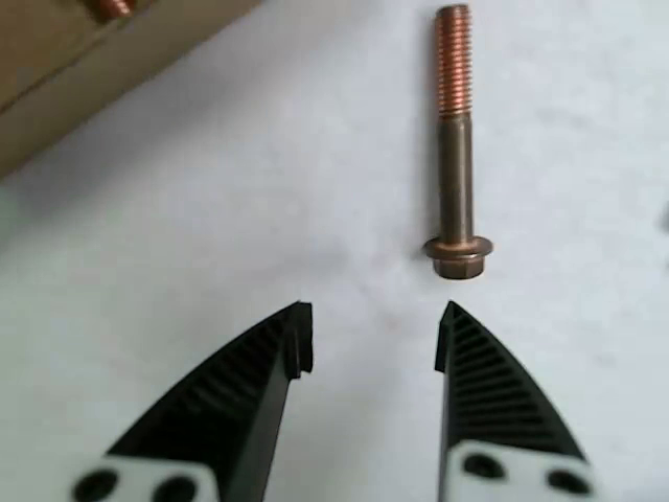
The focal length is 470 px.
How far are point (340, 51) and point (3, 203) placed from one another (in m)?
0.123

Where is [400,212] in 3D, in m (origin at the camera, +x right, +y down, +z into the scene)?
(0.022, -0.012, 0.157)

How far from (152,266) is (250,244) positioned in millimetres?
36

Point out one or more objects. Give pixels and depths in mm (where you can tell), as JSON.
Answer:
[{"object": "table", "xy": [208, 230], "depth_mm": 161}, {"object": "box", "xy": [73, 72]}, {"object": "bolt", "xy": [458, 158], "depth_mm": 142}]

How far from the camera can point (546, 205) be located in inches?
6.09

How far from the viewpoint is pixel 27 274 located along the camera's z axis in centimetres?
16.9

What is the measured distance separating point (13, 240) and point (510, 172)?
0.558 feet

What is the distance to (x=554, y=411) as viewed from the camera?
0.089 m

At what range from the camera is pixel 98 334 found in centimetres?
17.6

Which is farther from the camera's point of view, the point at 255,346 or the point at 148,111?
the point at 148,111

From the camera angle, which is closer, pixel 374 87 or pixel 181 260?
pixel 374 87

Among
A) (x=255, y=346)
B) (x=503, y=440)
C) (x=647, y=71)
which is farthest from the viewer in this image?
(x=647, y=71)

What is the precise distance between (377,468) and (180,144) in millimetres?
145

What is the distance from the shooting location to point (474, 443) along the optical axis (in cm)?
8.0

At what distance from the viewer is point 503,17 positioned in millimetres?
137

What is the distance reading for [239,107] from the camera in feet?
0.485

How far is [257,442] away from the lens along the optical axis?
0.303ft

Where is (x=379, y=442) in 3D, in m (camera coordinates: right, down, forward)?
(0.018, 0.077, 0.188)
